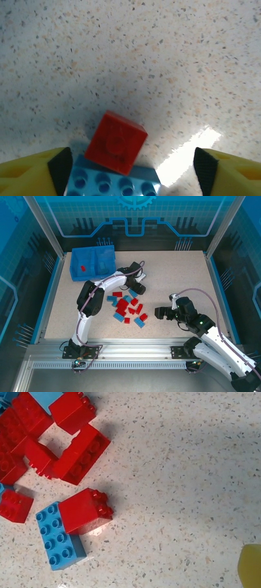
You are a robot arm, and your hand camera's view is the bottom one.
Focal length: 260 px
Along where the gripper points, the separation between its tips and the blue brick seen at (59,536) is 13 cm.
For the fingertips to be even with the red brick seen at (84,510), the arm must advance 13 cm.
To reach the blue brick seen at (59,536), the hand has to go left.
